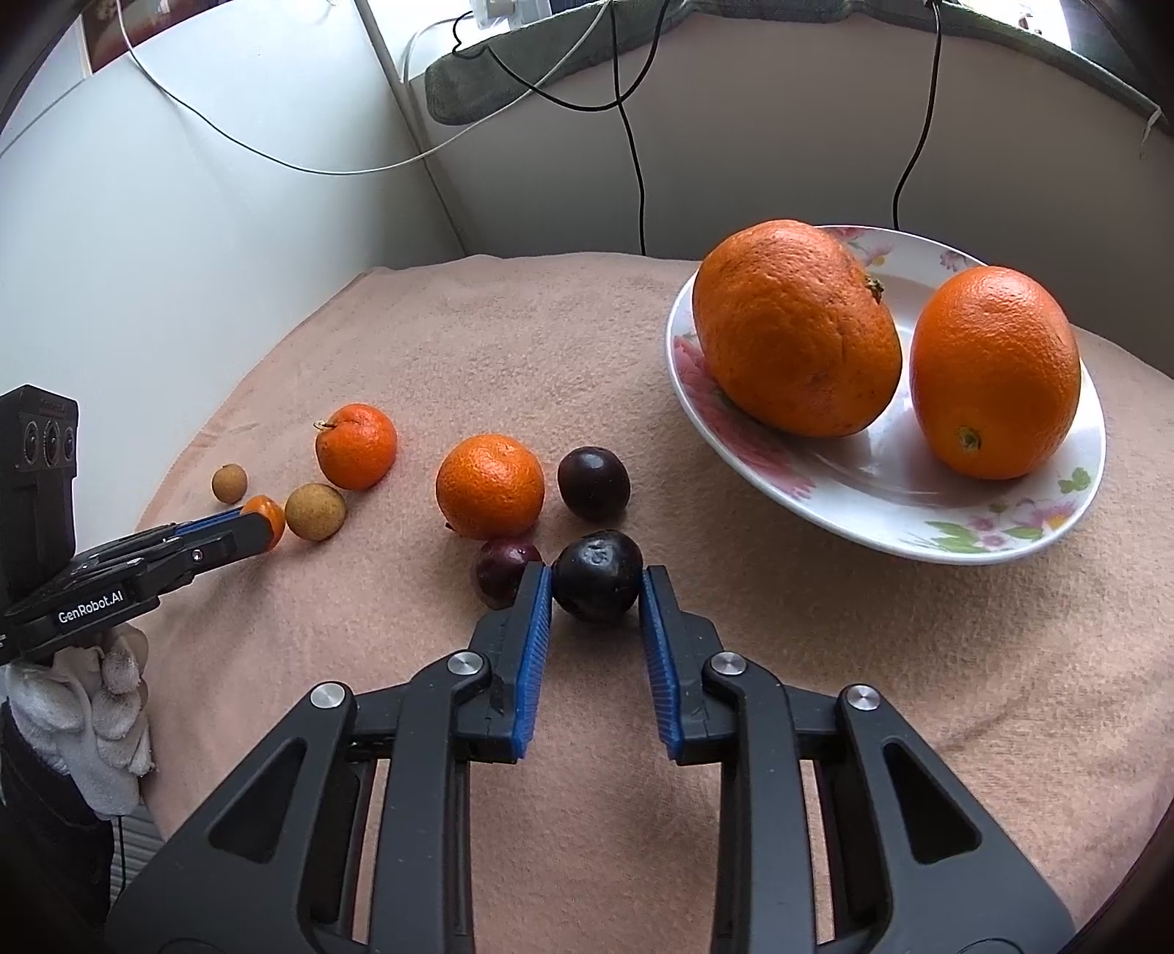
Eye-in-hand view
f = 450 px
**Grasp planning: width of the dark plum at pixel (596, 571)?
1: 4.5 centimetres 2: 1.2 centimetres 3: 2.3 centimetres**
3: 2.3 centimetres

**Please tell me the depth of the flowered plate as seen from the camera.
1: 3.4 centimetres 2: 6.3 centimetres 3: 21.5 centimetres 4: 11.7 centimetres**
4: 11.7 centimetres

